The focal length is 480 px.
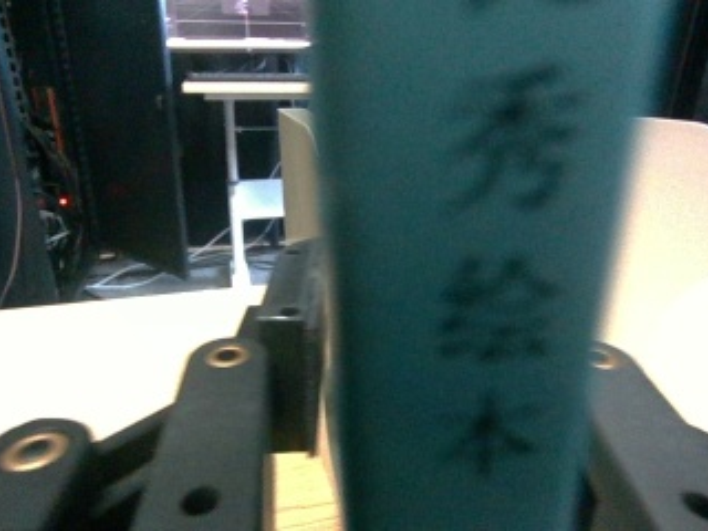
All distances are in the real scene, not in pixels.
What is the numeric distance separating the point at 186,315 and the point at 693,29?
4.399ft

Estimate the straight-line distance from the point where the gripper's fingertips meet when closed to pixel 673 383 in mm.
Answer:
311

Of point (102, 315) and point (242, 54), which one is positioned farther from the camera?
point (242, 54)

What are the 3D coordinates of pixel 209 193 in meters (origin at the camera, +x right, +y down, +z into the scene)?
(-0.568, -0.281, 1.860)

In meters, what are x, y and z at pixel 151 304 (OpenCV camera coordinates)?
(-0.176, 0.034, 0.412)

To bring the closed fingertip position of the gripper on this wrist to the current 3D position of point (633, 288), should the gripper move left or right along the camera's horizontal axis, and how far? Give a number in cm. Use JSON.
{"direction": "right", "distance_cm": 14.8}

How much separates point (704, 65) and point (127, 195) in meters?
1.690

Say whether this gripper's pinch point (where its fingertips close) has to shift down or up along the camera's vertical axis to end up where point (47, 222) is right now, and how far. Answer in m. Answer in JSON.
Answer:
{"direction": "up", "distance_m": 0.142}

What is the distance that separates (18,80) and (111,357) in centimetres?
157.8

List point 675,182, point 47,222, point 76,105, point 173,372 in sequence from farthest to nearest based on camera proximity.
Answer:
1. point 76,105
2. point 47,222
3. point 173,372
4. point 675,182

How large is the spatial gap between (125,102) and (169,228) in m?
0.413

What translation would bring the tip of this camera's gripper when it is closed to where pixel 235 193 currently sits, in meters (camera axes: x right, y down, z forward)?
(-0.418, -0.257, 1.541)

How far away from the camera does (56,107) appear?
63.67 inches

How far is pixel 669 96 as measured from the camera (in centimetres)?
119.9

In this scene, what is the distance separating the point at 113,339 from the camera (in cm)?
35.7

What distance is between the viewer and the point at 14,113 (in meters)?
1.110

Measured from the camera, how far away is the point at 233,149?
162.7cm

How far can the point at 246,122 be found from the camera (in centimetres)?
179.0

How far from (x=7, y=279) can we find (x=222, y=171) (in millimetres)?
866

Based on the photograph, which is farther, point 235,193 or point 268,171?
point 268,171

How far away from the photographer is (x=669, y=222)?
0.804 ft

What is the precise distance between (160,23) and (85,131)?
602 mm

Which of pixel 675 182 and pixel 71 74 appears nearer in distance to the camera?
pixel 675 182

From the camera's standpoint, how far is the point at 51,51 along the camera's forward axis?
1.563 m

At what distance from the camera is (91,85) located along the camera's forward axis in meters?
1.555

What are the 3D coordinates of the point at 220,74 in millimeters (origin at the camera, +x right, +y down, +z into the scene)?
(-418, -597, 1482)

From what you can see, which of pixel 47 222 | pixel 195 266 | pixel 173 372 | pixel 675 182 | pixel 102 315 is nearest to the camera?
pixel 675 182
